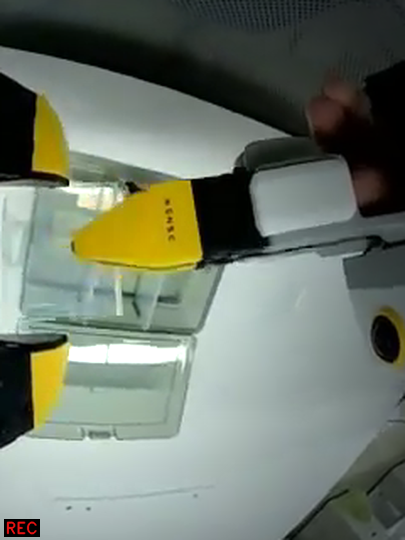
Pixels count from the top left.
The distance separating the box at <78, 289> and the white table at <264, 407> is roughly 13.4 inches.
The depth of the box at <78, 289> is 12.2 inches.
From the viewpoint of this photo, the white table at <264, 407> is 19.9 inches away.
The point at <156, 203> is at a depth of 4.4 inches.
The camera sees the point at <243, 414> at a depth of 19.4 inches.
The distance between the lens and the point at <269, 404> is 19.9 inches.
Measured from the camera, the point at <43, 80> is 8.9 inches away.
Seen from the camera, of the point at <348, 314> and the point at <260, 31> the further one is the point at <348, 314>.
